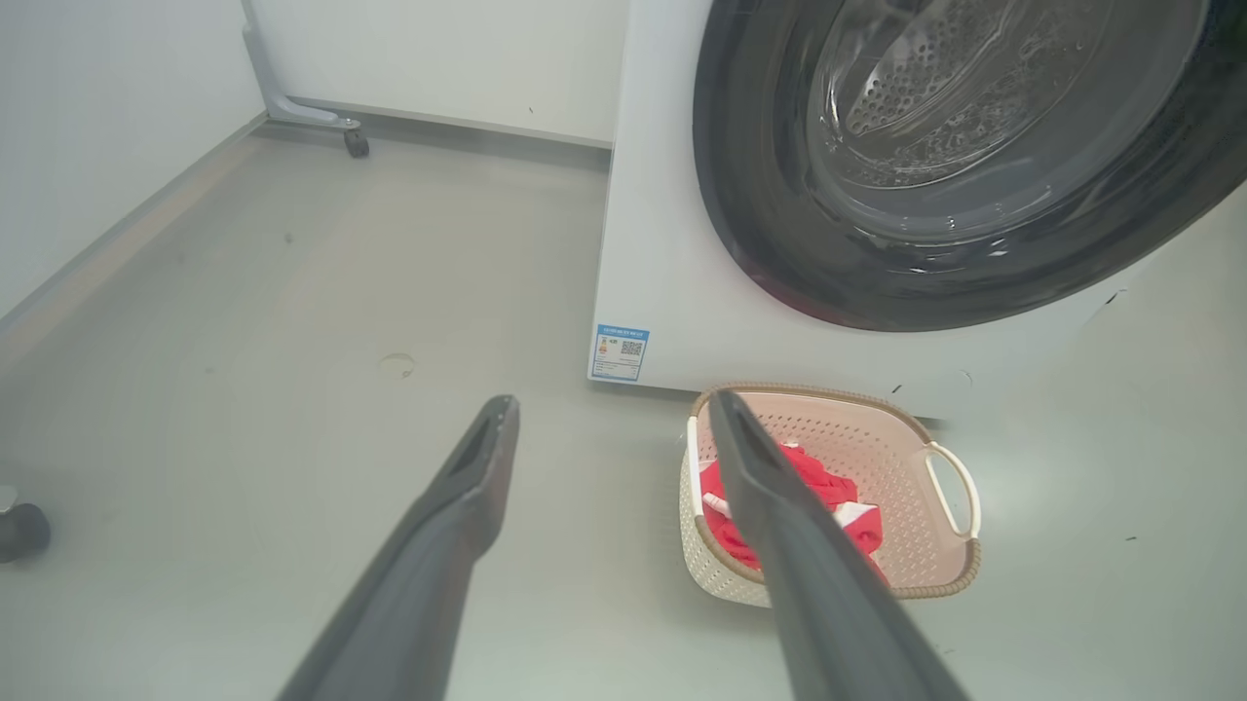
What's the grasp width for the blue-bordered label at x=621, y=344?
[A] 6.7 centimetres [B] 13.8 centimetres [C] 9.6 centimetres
A
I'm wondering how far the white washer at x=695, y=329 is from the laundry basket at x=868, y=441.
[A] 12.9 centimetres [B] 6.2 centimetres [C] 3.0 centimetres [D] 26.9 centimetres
D
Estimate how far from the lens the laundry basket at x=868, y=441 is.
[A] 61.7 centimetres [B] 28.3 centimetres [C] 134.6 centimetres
A
